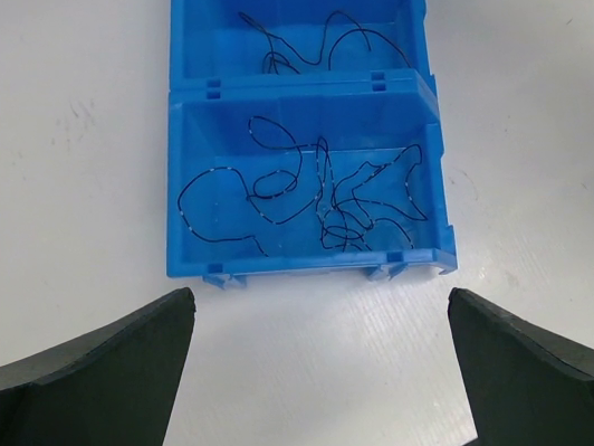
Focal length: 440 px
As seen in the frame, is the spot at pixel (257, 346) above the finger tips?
No.
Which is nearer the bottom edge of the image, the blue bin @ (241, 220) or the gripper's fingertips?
The gripper's fingertips are closer to the bottom edge than the blue bin @ (241, 220).
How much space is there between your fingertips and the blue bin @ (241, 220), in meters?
The separation between the fingertips and the blue bin @ (241, 220) measures 0.305 m.
